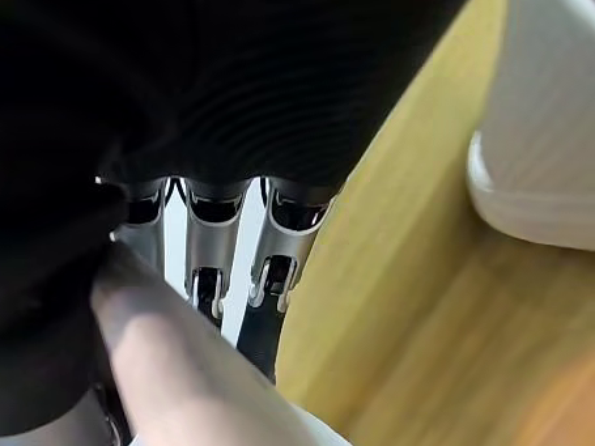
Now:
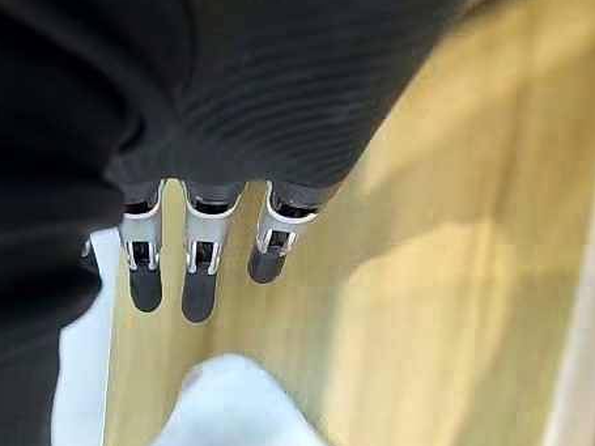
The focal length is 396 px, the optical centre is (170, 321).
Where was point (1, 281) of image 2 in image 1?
on the gripper
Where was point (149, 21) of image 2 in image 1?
on the gripper
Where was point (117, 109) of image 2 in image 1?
on the gripper
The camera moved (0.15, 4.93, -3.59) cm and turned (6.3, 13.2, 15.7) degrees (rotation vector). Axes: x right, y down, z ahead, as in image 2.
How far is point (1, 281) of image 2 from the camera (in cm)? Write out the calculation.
Match in image 1: it moves with the camera, so can't triangulate
Depth ≈ 4.9 cm
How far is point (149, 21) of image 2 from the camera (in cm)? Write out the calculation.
Match in image 1: it moves with the camera, so can't triangulate
Depth ≈ 4.2 cm
